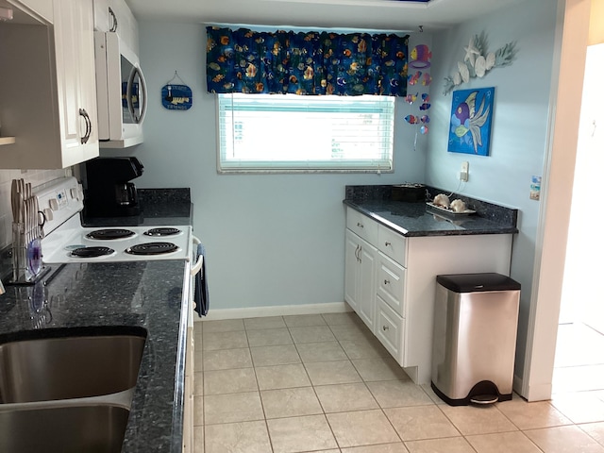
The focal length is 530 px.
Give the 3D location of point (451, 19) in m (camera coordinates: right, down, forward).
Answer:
(0.96, -1.33, 3.38)

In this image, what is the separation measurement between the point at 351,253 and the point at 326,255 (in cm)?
24

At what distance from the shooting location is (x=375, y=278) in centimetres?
343

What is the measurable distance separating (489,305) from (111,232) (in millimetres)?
1999

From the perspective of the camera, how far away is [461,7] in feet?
10.0

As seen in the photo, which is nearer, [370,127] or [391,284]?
[391,284]

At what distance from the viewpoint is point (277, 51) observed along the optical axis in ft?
12.0

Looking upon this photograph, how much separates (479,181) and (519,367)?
1139 millimetres

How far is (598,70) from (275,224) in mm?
2442

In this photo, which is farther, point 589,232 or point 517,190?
point 589,232

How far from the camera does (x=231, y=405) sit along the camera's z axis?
282 centimetres

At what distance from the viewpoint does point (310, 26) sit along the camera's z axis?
3.68 m

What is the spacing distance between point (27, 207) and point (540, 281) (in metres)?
2.42

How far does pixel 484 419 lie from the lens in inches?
107

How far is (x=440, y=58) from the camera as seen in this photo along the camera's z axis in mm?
3816

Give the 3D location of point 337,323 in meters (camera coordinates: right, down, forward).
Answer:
(0.27, 0.73, 3.97)

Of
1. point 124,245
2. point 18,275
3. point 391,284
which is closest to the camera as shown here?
point 18,275

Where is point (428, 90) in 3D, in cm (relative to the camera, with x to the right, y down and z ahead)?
(96, -103, 399)

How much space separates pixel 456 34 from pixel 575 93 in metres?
1.23

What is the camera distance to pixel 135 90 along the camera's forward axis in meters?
2.68

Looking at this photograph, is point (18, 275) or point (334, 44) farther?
point (334, 44)

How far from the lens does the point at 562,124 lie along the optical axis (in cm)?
261

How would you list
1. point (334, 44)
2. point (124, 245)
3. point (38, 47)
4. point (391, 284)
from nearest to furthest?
point (38, 47) < point (124, 245) < point (391, 284) < point (334, 44)
